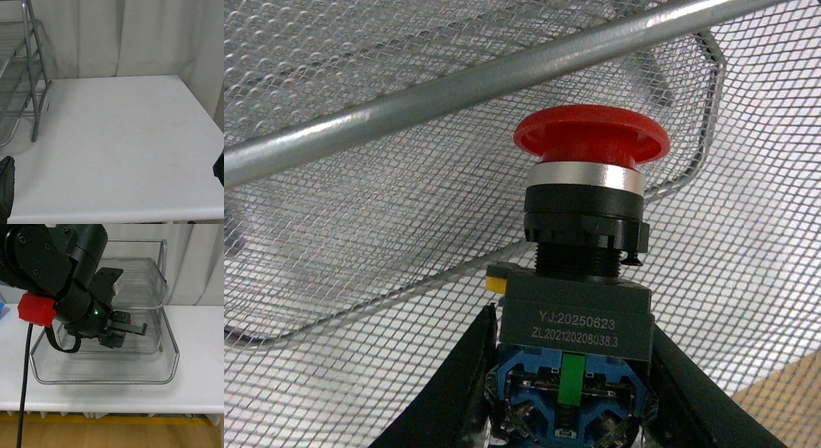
Which one is less deep in the scene, the spot at pixel (89,36) or the spot at pixel (51,188)? Answer: spot at pixel (51,188)
i need the depth for the spot at pixel (209,11)
Use cm. Digits only. Answer: 66.0
Estimate how far from the lens the spot at pixel (206,28) is. Use cm. Digits only. Answer: 68.2
Tell me the distance from the viewpoint to the spot at pixel (214,79). Use cm. Digits only. Answer: 72.4
What is the depth value of the spot at pixel (112,31)? Use cm. Digits only. Answer: 67.7
the spot at pixel (201,26) further than 35 centimeters from cam Answer: Yes
